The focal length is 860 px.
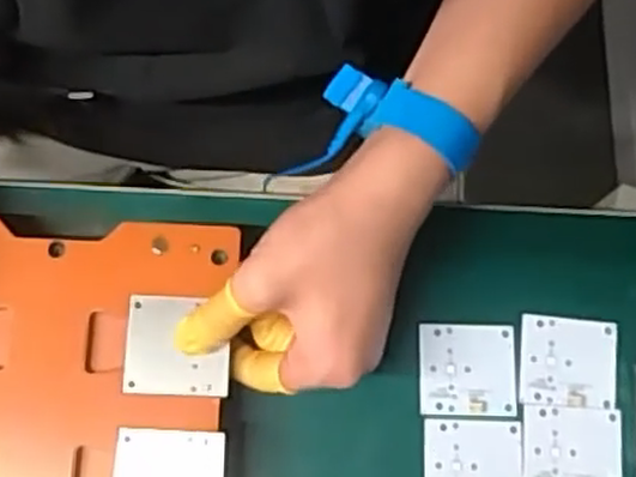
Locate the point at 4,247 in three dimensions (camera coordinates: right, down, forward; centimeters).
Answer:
(-14.6, 0.4, 39.4)

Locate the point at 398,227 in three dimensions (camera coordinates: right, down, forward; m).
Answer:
(0.033, -0.005, 0.359)

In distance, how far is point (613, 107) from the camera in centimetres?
110.4

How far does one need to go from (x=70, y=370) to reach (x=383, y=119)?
0.593 feet

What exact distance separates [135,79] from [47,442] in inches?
7.75

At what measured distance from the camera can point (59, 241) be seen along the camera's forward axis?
0.397m

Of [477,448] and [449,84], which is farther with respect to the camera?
[477,448]

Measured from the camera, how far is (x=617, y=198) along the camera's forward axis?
22.91 inches

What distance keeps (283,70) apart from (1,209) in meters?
0.158

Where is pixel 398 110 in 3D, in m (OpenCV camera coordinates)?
(0.035, -0.055, 0.373)

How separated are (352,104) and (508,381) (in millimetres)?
157

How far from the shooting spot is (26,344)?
15.21 inches

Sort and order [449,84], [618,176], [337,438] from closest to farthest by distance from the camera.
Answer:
[449,84] → [337,438] → [618,176]

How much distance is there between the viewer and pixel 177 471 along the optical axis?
14.80 inches

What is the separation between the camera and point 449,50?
370 millimetres

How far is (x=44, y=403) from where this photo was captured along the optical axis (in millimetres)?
381

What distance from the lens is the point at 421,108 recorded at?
0.371m

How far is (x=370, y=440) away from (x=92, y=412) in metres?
0.133

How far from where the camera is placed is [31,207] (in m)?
0.432

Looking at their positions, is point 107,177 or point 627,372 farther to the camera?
point 107,177

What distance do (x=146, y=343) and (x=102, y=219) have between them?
8.7cm

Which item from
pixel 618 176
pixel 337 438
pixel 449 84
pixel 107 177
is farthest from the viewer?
pixel 618 176
